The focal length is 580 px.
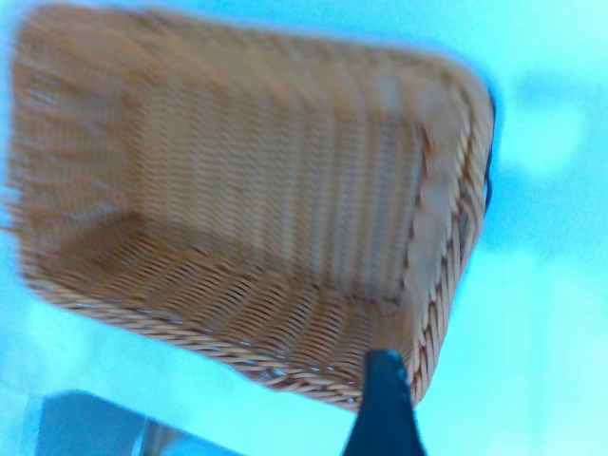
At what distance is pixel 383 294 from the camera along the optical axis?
441 millimetres

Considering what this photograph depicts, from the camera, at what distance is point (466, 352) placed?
46.1cm

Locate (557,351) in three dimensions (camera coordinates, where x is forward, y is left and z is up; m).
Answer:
(0.438, -0.194, -0.089)

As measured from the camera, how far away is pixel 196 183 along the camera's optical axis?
0.478 m

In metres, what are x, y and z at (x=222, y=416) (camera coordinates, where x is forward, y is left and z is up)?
(0.542, 0.071, -0.172)

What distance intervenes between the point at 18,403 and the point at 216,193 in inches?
13.38

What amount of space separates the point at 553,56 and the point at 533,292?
169 mm

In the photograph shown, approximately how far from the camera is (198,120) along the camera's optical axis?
46.5 centimetres

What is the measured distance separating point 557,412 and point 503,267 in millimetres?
122

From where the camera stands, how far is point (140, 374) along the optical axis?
1.845 ft

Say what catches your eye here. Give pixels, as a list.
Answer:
- black basket (487, 181)

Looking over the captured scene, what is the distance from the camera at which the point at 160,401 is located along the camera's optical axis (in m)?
0.559

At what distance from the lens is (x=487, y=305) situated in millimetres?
447

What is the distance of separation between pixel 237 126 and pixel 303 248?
0.109 m

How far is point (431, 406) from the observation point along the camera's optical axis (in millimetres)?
480
